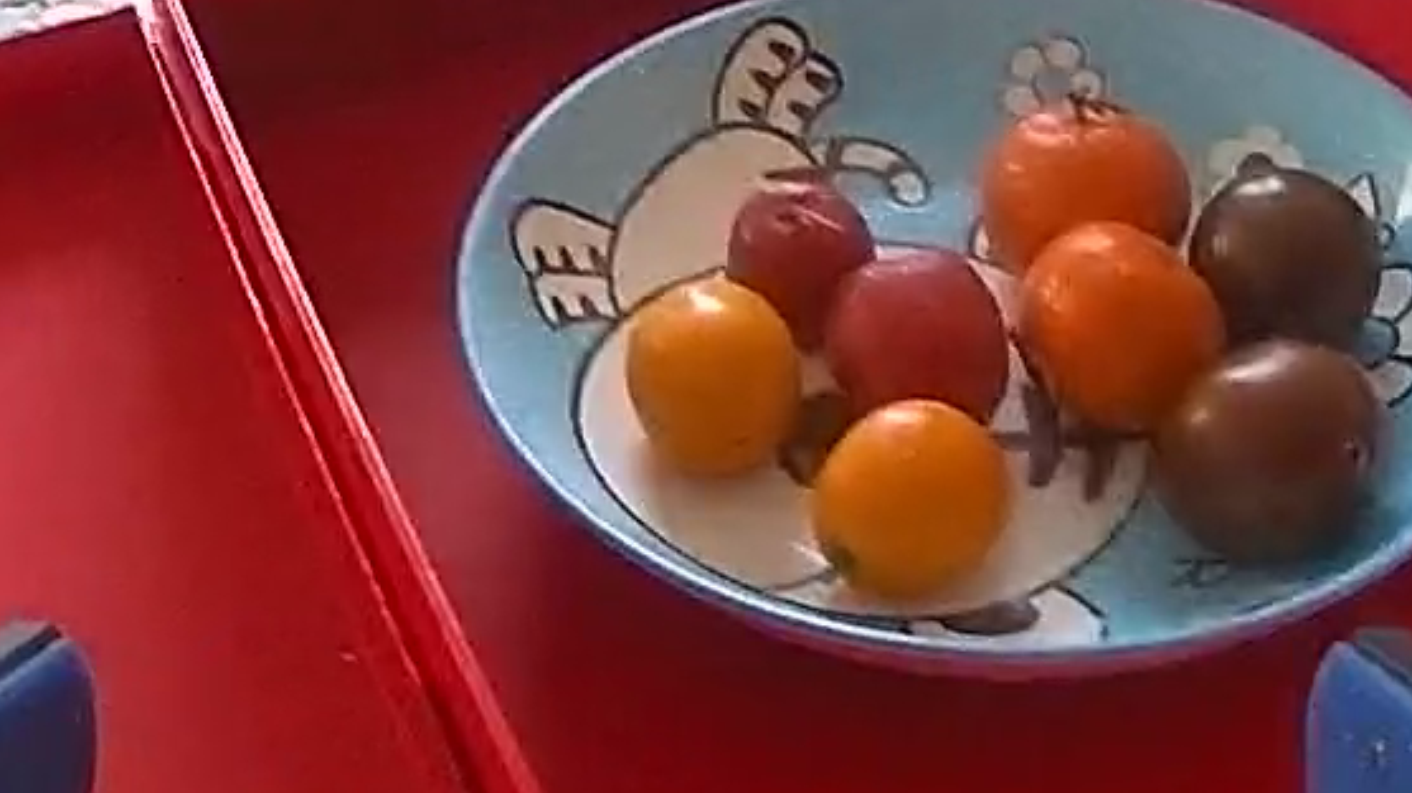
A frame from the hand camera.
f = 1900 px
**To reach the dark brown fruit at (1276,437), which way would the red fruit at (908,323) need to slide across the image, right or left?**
right

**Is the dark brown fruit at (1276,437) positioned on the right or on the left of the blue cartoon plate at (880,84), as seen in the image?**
right

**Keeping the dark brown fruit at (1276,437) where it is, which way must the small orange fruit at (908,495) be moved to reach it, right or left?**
right

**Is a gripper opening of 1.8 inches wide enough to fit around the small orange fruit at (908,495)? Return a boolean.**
true

